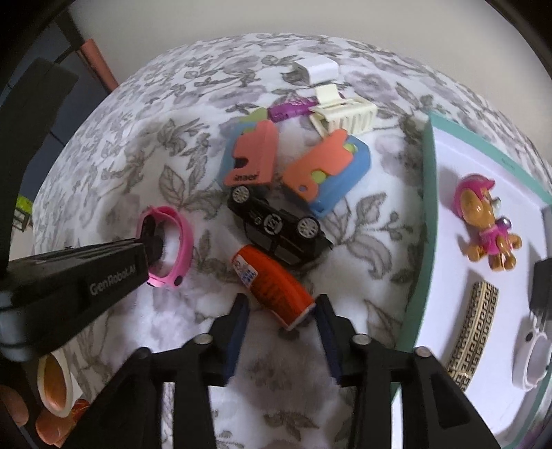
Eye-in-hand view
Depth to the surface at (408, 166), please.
14.7 cm
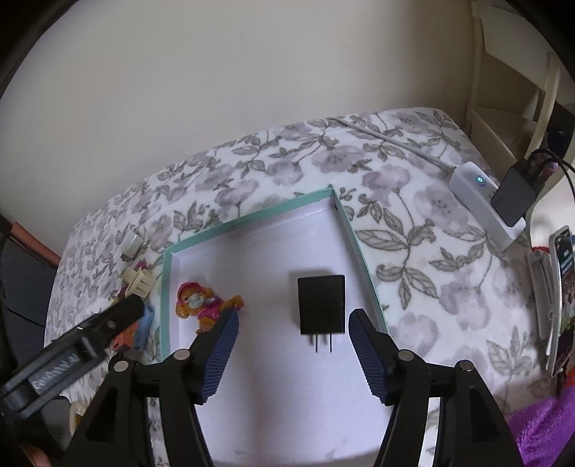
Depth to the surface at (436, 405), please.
13.4 cm
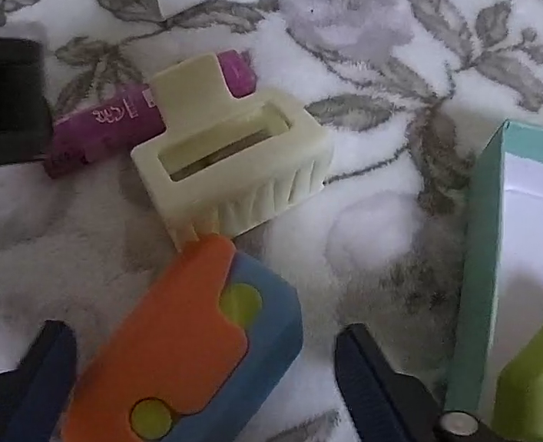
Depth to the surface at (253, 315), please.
11.8 cm
